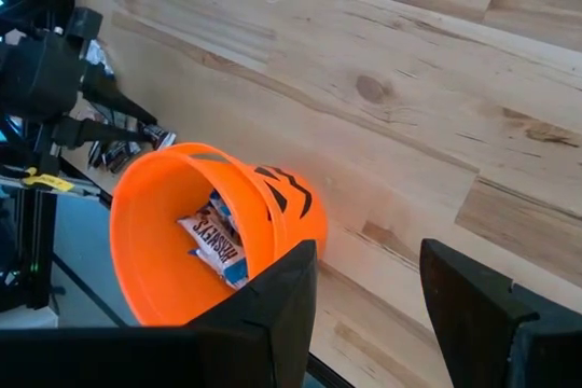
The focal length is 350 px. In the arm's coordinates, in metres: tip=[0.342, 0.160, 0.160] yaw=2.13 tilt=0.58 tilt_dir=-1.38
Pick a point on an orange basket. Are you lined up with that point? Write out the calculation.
Orange basket: pixel (172, 286)
Going straight down, the gripper lands at: (477, 188)
Offset right in the picture ≈ -0.218 m
Offset up in the picture ≈ -0.088 m
Picture right, in the arm's axes = (cos(yaw), sin(yaw)) = (cos(2.13), sin(2.13)) = (-0.531, 0.848)
Picture up, in the arm's axes = (-sin(yaw), cos(yaw)) = (-0.848, -0.531)
Move = offset right · picture right + offset up · picture up = -0.218 · (-0.531, 0.848) + (-0.088) · (-0.848, -0.531) = (0.190, -0.138) m
New position = tip + move = (0.342, 0.160) + (0.190, -0.138) = (0.532, 0.022) m
Distance to move = √(0.190² + (-0.138)²) = 0.235 m
Lined up (within 0.02 m)? 0.235 ≥ 0.02, so no
